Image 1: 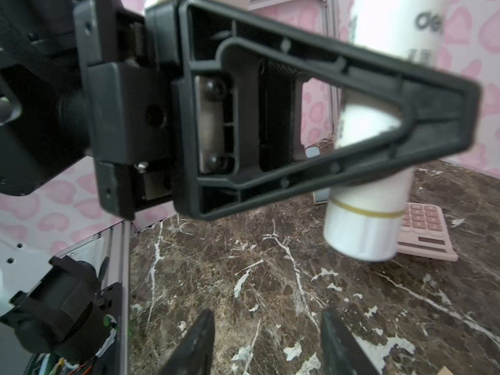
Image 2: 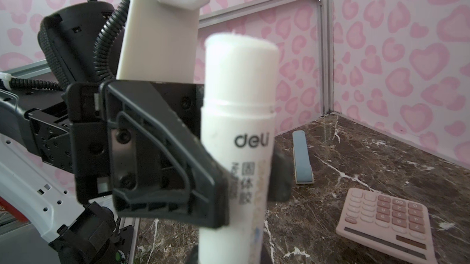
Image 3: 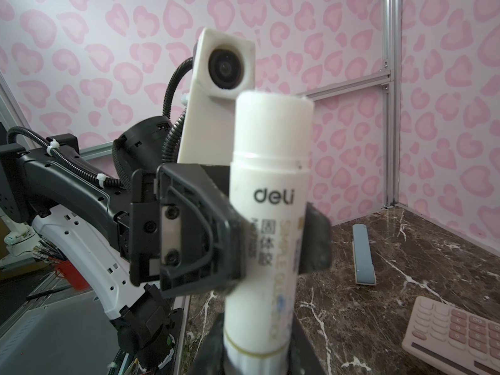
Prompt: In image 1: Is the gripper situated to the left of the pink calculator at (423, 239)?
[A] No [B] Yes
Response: [B]

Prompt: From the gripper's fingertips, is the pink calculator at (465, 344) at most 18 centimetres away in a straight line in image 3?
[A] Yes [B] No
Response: [B]

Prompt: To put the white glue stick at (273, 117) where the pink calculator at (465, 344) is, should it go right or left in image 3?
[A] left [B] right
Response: [B]

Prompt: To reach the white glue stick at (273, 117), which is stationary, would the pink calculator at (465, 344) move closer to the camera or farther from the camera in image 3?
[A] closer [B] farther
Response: [A]

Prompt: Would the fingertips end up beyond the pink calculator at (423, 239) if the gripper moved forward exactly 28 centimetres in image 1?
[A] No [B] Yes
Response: [B]

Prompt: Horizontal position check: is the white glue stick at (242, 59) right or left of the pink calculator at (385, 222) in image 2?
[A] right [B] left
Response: [B]

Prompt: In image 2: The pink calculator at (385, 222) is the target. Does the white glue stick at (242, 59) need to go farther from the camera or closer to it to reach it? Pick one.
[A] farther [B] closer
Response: [A]

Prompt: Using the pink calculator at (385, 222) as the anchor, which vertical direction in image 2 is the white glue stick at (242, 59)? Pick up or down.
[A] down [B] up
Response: [B]

